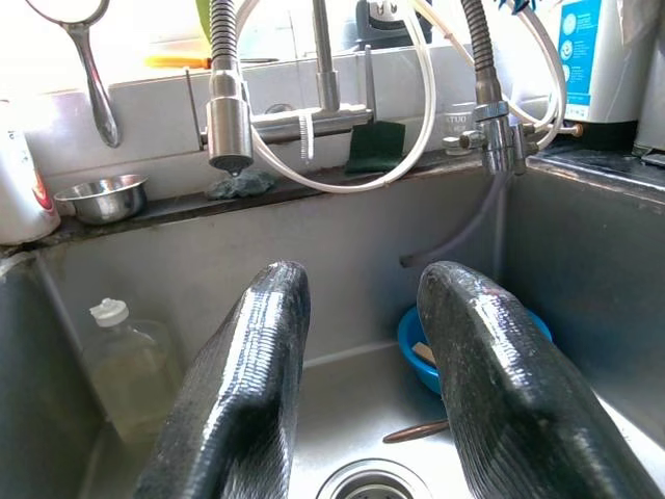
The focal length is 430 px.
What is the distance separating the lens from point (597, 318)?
1.341ft

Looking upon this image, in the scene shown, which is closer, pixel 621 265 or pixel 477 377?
pixel 477 377

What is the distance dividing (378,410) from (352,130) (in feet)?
1.055

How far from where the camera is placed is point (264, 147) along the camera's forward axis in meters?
0.409

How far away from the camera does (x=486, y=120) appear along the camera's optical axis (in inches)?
12.27

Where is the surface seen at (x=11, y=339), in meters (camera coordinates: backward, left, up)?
(-0.334, 0.265, -0.076)

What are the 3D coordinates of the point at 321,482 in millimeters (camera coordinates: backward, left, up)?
(-390, 14, -225)

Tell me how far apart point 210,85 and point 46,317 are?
304 mm

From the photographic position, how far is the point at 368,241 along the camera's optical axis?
1.599ft

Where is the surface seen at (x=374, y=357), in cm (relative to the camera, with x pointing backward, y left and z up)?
(-53.0, -4.9, -14.2)

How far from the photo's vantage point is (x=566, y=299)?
444mm

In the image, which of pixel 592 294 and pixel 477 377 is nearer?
pixel 477 377

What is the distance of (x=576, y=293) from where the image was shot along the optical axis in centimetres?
42.9

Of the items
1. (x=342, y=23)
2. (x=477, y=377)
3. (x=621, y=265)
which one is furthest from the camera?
(x=342, y=23)

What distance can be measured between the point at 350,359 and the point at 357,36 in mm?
407

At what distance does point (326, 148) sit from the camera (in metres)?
0.485

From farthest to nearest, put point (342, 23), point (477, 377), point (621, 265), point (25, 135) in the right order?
point (342, 23) > point (25, 135) > point (621, 265) > point (477, 377)

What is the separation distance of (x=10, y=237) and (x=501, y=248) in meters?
0.534

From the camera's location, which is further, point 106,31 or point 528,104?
point 528,104

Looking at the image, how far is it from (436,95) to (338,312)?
11.35 inches

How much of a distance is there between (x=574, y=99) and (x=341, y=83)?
0.862ft

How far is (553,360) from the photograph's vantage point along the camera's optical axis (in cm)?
6.1

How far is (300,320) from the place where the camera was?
8.3 cm
